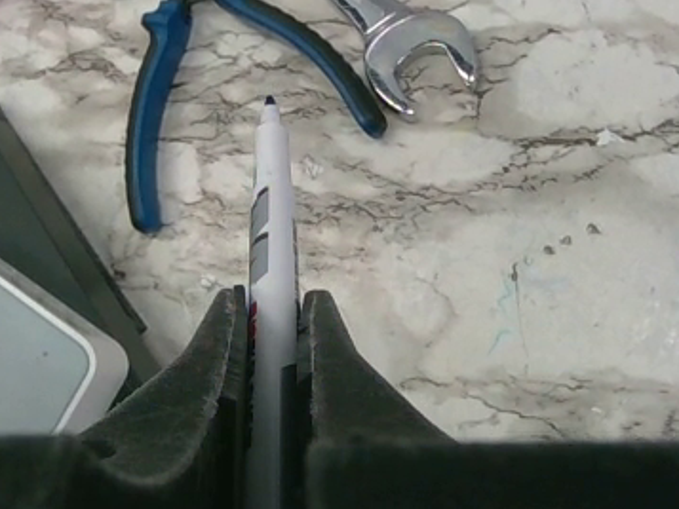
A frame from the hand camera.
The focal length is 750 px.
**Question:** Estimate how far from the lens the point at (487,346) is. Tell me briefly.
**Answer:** 29.6 cm.

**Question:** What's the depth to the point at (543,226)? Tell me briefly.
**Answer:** Roughly 29.9 cm.

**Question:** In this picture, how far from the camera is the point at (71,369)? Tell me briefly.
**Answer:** Looks like 26.1 cm.

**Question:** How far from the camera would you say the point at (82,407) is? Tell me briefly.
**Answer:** Looks like 26.1 cm.

